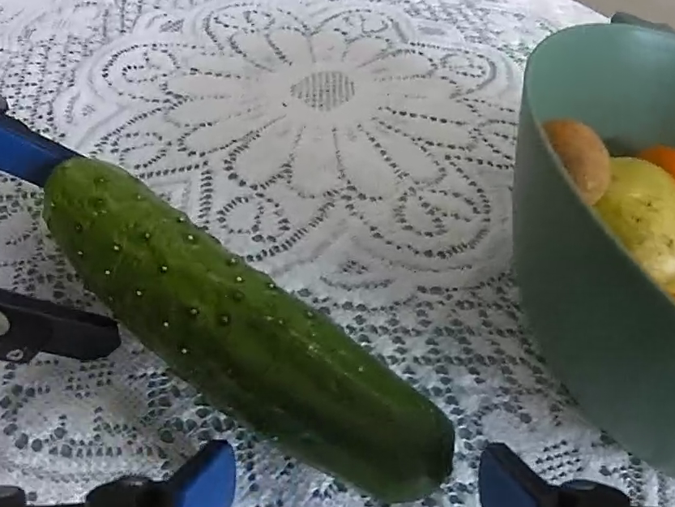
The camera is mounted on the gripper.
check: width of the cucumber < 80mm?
yes
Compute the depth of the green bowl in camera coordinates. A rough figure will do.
roughly 136mm
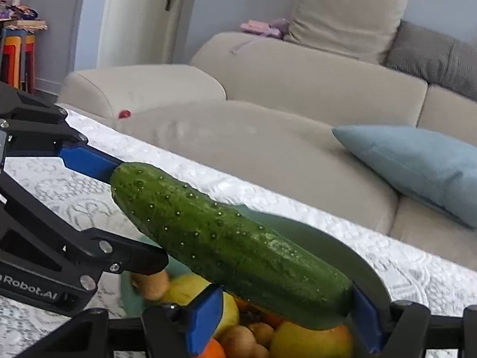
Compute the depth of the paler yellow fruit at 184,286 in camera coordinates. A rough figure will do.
roughly 233mm
